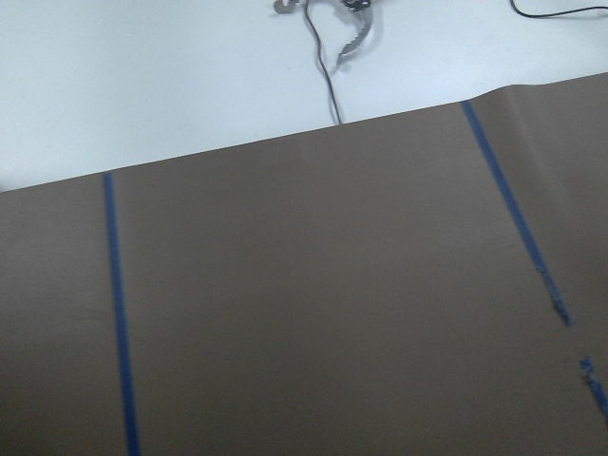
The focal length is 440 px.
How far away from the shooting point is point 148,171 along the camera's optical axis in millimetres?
471

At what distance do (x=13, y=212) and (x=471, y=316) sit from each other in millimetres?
468

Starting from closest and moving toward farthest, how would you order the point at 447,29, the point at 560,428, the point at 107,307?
the point at 560,428 < the point at 107,307 < the point at 447,29

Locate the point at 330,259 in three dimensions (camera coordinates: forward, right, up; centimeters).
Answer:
(43.0, 2.5, -2.9)

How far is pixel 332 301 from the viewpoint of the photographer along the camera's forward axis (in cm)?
41.5

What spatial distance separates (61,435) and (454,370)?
346 millimetres

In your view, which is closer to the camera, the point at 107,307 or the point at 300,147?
the point at 107,307

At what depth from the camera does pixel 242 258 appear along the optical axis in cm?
43.3

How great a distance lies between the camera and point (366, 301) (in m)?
0.414

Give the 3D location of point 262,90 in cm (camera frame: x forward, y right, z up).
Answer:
(59.6, -5.6, 18.9)

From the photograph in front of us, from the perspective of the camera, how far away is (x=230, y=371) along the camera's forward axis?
0.394m

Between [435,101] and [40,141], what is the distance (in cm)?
51.2

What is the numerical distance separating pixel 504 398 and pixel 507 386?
0.036 feet

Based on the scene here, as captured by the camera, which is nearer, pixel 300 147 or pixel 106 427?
pixel 106 427

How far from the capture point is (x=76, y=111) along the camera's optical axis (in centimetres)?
59.0

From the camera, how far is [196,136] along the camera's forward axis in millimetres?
573

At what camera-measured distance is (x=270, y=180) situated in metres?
0.463

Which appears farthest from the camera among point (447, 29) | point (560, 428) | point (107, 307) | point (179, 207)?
point (447, 29)

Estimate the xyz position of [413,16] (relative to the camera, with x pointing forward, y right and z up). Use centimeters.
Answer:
(63.7, 15.8, 30.9)

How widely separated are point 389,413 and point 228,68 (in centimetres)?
48.1

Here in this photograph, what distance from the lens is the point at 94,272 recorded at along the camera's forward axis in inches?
16.97

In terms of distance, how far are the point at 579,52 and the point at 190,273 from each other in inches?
23.71

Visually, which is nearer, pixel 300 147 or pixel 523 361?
pixel 523 361
